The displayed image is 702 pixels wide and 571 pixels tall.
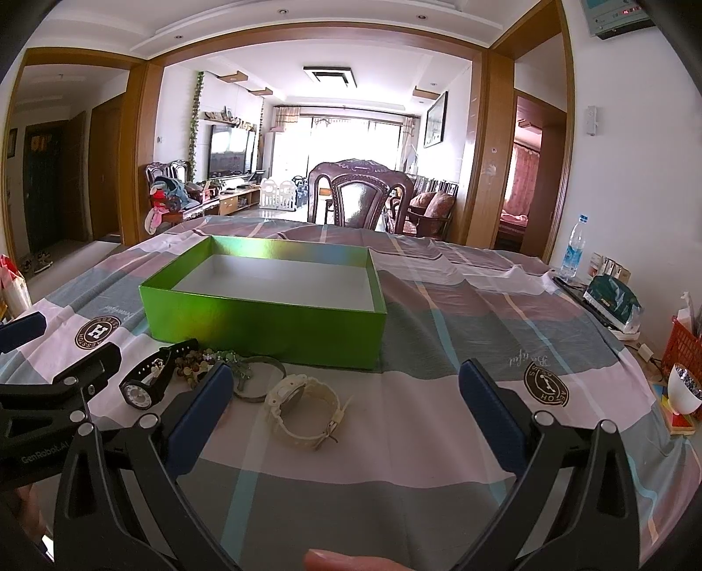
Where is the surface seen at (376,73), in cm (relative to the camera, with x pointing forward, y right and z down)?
(318.8, 46.3, -324.9)

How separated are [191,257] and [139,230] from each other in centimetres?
322.6

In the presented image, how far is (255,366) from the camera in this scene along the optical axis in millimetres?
268

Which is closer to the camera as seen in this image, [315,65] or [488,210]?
[488,210]

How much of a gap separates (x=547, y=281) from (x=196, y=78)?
4.64 metres

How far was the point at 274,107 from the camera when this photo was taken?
4.97 meters

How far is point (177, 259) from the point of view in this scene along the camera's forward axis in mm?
323

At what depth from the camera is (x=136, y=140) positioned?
2.09 m

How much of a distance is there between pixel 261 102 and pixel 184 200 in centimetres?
355.2

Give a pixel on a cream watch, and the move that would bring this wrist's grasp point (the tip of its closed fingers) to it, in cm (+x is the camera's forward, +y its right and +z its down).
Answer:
(303, 406), offset (10.1, -4.1, 7.5)

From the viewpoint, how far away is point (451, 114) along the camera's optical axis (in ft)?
9.38

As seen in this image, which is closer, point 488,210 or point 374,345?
point 374,345

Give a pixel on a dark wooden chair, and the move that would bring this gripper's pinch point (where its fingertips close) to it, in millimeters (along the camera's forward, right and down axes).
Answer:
(360, 196), offset (982, 59, -419)

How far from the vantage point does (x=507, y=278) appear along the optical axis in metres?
0.60

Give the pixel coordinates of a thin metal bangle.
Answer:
[257, 380]

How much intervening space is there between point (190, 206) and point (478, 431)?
136.14 inches

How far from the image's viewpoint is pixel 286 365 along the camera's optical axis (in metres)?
0.28

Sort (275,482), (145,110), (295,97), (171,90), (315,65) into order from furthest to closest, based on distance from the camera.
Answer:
(295,97) > (315,65) > (171,90) > (145,110) > (275,482)

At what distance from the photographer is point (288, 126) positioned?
512.7cm

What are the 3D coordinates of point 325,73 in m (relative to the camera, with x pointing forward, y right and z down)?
(3.289, -0.333, -3.353)
